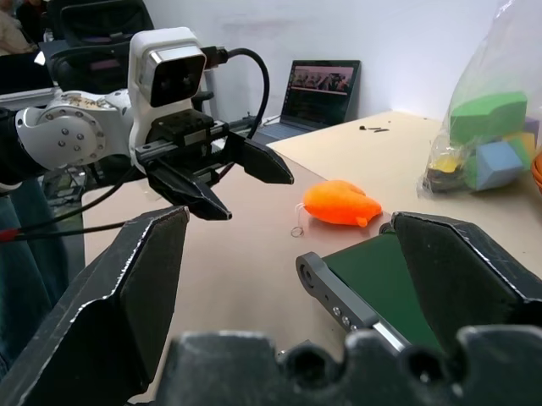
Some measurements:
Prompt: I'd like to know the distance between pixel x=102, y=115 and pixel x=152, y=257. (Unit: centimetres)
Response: About 27 centimetres.

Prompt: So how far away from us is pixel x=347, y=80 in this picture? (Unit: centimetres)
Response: I'd say 91 centimetres.

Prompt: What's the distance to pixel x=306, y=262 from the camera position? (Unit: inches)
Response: I'd say 11 inches.

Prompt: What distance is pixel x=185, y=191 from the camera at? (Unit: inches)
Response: Close to 9 inches.

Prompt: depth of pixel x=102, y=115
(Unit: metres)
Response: That's 0.30 metres.

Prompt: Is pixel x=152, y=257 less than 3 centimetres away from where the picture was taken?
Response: no

